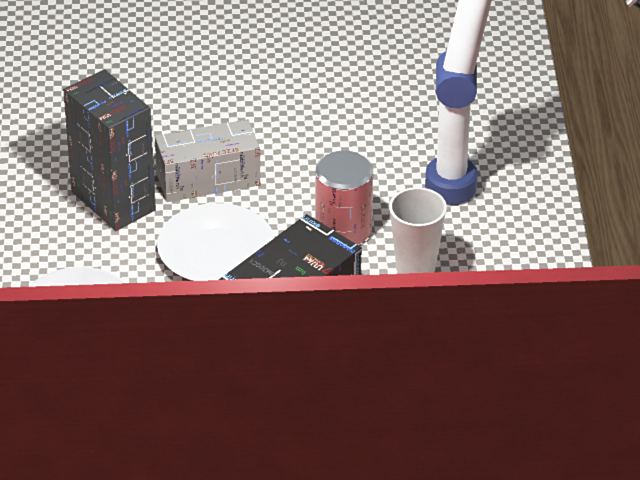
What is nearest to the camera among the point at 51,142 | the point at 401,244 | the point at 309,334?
the point at 309,334

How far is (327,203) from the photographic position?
334.6 centimetres

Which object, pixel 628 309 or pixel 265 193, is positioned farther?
pixel 265 193

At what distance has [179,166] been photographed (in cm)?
342.1

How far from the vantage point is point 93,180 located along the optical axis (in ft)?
11.158

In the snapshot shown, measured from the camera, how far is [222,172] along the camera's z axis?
344.9 centimetres

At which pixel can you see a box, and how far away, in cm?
(110, 149), 332.0 cm

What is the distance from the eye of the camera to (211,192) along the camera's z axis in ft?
11.375

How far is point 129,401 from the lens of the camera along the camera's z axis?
2753mm

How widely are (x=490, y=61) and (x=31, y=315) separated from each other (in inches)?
46.94

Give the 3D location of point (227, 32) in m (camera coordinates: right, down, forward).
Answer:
(-0.131, -0.294, 3.722)

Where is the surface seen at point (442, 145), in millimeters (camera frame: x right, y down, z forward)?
(159, -123, 3410)

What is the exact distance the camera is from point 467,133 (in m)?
3.400

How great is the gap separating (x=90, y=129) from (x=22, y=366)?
0.687 m

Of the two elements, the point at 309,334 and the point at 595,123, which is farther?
the point at 595,123

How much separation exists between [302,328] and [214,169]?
30.69 inches

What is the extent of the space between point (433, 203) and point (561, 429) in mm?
576

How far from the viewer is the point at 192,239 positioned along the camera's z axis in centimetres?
340.0
